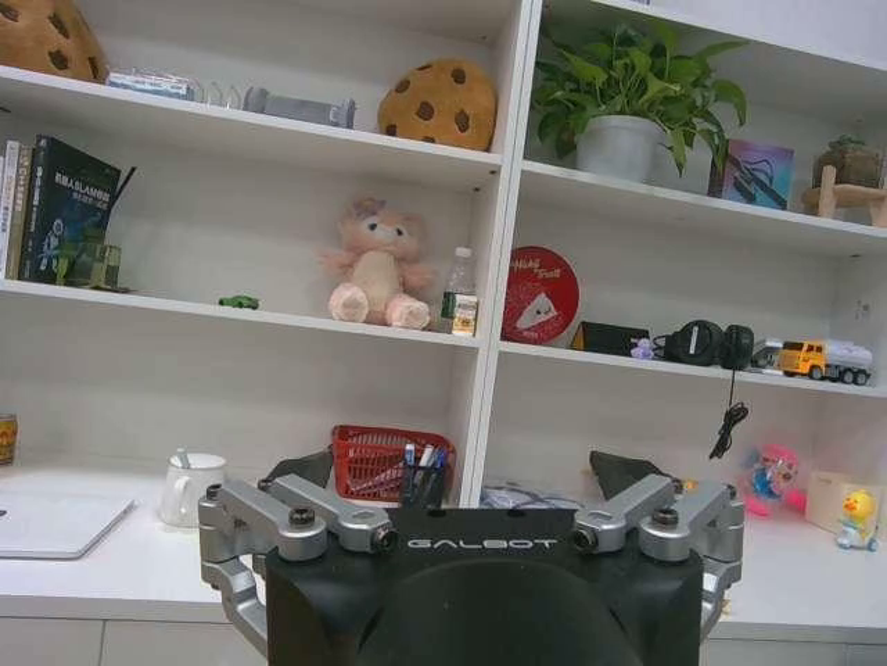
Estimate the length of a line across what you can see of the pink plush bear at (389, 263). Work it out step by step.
Physical size ≈ 21.7 cm
Opposite edges: (323, 256), (428, 267)
Apparent size = √((428 - 323)² + (267 - 256)²) = 106 px
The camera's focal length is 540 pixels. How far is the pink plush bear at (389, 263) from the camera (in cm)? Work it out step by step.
Distance = focal length · physical size / apparent size = 540 · 21.7 / 106 = 110.5 cm
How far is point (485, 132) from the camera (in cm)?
110.5
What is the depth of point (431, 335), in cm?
100.3
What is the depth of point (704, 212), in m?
1.148
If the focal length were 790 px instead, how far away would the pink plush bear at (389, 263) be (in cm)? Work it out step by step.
Distance = focal length · physical size / apparent size = 790 · 21.7 / 106 = 161.7 cm
